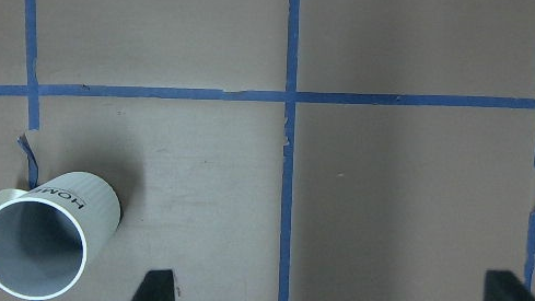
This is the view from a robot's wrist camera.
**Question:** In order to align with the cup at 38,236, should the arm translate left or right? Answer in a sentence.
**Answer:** To grasp the cup at 38,236, the jaws have to slide left.

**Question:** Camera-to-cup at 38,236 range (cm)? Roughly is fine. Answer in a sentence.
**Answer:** Along the camera's viewing axis, the cup at 38,236 is 46 cm out.

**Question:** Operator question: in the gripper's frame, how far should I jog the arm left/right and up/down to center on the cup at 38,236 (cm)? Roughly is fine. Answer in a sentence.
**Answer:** To center the cup at 38,236 on the tool axis, the gripper moves 24 cm left and 10 cm down.

